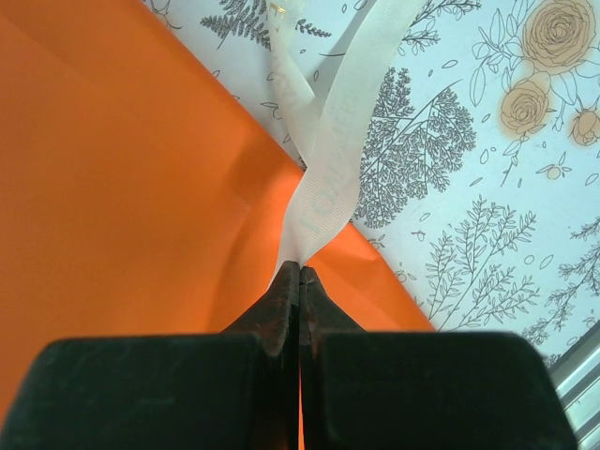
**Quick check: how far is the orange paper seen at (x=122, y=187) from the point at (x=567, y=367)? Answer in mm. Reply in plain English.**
The actual distance between the orange paper seen at (x=122, y=187) and the point at (x=567, y=367) is close to 309 millimeters.

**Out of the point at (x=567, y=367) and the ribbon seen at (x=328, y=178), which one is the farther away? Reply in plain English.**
Between the point at (x=567, y=367) and the ribbon seen at (x=328, y=178), the object deeper in the scene is the point at (x=567, y=367).

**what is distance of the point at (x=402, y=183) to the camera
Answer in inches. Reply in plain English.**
In this image, the depth of the point at (x=402, y=183) is roughly 8.8 inches.

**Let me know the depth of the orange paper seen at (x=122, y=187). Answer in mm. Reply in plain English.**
The distance between the lens and the orange paper seen at (x=122, y=187) is 183 millimeters.

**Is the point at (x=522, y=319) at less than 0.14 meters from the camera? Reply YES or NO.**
NO.

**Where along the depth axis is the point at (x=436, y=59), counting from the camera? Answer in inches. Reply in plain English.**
Measured from the camera, the point at (x=436, y=59) is 8.0 inches away.

